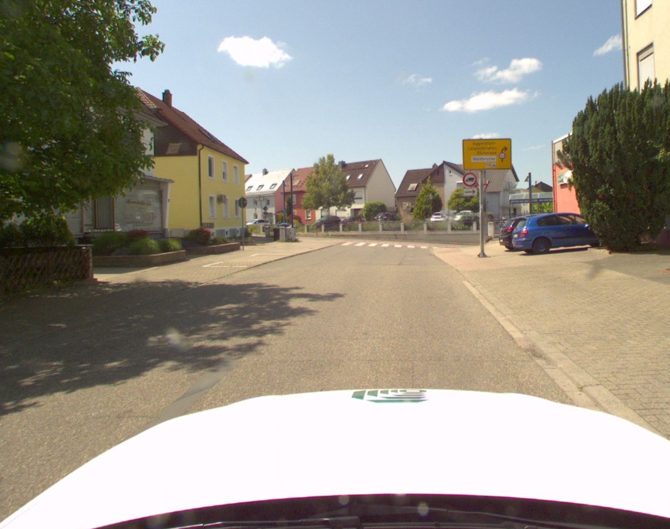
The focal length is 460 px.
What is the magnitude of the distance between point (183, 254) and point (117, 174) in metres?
8.98

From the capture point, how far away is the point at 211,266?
17529mm

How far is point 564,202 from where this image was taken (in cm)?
2347

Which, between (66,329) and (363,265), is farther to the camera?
(363,265)

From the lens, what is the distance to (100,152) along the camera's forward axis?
9.55 meters

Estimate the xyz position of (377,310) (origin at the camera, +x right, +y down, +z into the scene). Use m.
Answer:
(0.73, 0.72, 7.58)

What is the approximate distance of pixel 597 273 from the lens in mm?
10155

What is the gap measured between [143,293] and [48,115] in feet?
14.1

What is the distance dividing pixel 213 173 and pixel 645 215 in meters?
30.8

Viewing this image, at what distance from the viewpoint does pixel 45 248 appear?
13.5 meters

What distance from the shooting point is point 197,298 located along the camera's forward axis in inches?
400

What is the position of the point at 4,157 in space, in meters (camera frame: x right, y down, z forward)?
(-5.76, -1.90, 8.62)

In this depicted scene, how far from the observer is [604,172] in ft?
41.9

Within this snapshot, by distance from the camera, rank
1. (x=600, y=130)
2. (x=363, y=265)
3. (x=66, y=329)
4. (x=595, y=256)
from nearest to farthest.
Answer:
(x=66, y=329) → (x=600, y=130) → (x=595, y=256) → (x=363, y=265)

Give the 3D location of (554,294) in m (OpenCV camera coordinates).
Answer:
(4.01, 0.55, 8.04)

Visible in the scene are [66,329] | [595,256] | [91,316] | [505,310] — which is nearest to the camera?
[505,310]

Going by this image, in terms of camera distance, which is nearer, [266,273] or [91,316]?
[91,316]

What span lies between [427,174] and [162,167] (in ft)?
153

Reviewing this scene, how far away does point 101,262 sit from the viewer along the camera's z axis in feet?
58.2

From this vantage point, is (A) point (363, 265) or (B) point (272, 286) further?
(A) point (363, 265)

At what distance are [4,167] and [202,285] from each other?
5049 mm

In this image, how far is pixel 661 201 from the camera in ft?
41.7

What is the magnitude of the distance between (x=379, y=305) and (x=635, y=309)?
13.0 feet
